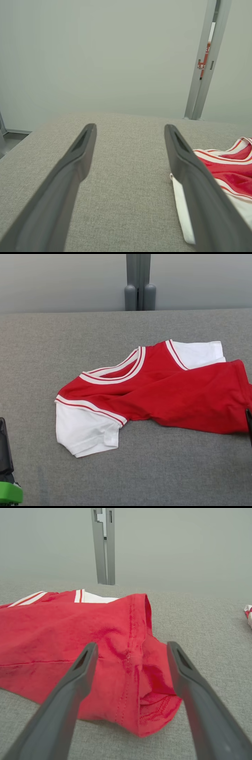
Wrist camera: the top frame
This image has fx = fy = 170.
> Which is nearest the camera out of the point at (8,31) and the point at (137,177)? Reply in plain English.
Pretty sure it's the point at (137,177).
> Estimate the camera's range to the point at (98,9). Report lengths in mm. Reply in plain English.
It's 634 mm away.
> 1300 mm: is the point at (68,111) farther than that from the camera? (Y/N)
N
